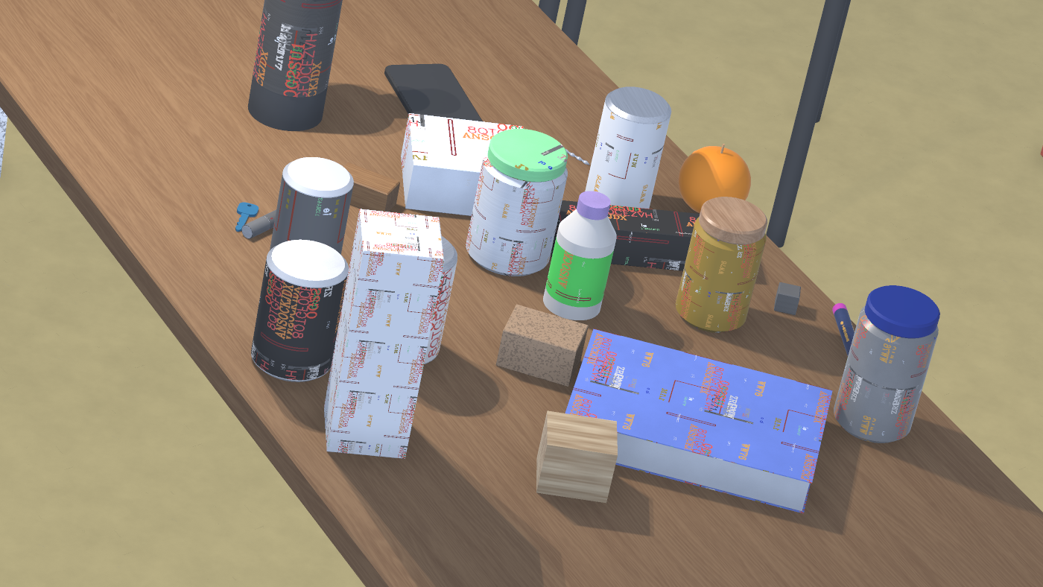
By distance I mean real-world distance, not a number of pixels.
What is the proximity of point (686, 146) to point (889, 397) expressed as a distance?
6.529 ft

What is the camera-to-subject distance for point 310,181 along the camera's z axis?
329.8cm

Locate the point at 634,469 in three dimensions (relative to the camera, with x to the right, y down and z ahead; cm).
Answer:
(10.1, 15.7, 322.1)

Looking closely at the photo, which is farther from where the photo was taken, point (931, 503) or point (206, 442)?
point (206, 442)

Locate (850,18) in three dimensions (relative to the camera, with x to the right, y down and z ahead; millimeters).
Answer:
(519, -434, 5684)

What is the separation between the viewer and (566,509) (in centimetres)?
315.3

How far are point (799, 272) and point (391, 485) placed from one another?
60.0cm

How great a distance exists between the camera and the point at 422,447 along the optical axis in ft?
10.472

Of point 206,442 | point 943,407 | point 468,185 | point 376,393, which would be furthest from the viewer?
point 943,407

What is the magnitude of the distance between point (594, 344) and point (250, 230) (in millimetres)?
356

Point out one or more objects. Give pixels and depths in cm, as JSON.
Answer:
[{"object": "jar", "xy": [518, 202], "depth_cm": 340.2}]

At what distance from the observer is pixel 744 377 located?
331.5 centimetres

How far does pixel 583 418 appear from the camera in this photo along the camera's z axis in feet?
10.437

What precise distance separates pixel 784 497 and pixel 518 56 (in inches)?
30.92

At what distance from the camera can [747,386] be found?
3303 millimetres

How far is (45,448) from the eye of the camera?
4366mm

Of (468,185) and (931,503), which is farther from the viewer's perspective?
(468,185)

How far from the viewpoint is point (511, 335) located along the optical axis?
3300mm
